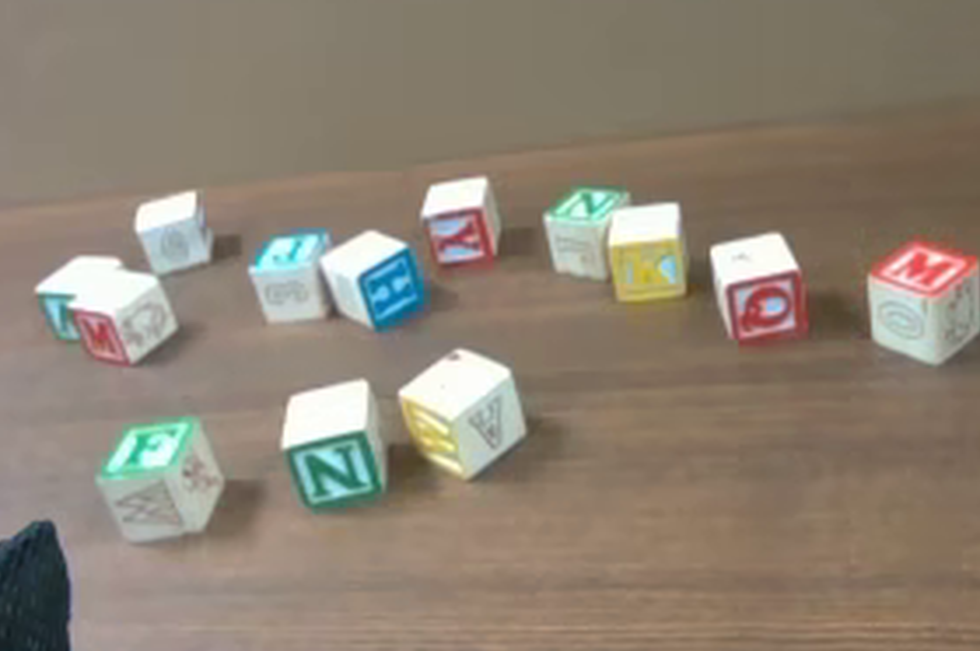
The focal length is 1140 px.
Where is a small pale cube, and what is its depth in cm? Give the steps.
Position in the image: (334, 442)
Endpoints: (321, 391), (346, 504)
Size in the image = √((346 − 321)² + (504 − 391)²) = 116 px
Actual size ≈ 4.0 cm
Depth = focal length × actual size / size in the image = 1140 × 4.0 / 116 = 39.3 cm
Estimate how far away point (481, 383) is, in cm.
39.6
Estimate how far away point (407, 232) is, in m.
0.581
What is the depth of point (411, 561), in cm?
36.6
